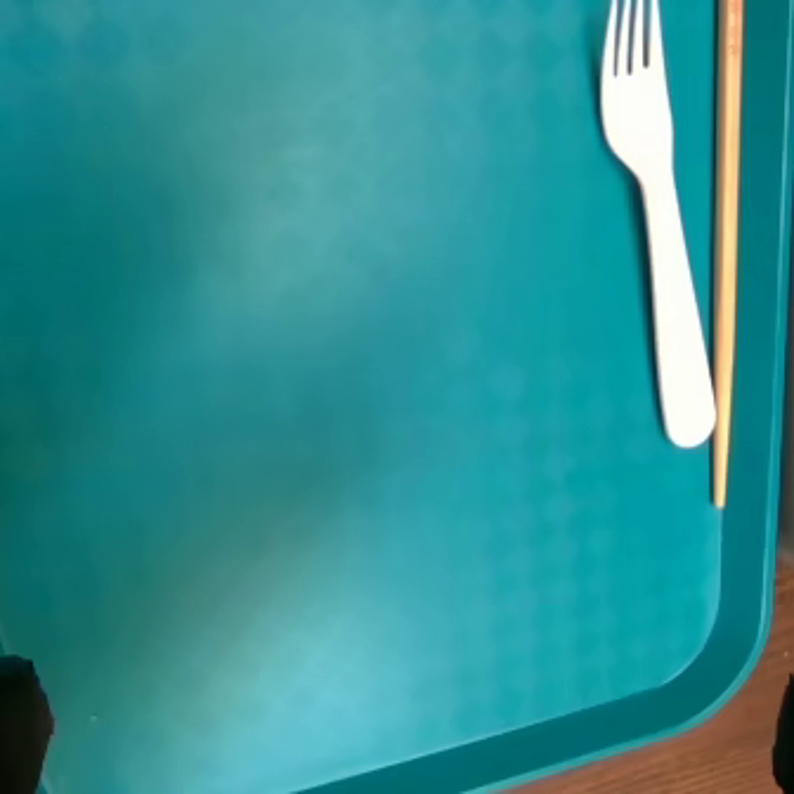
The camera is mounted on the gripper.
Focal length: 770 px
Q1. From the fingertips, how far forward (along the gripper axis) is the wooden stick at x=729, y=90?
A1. 21.8 centimeters

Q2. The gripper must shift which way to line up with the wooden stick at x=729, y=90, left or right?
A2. right

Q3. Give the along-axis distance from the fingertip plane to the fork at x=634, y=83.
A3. 20.7 centimeters

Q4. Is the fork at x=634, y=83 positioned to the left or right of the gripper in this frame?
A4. right

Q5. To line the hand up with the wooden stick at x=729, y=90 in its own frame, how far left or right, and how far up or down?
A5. right 10.9 centimeters / up 6.1 centimeters

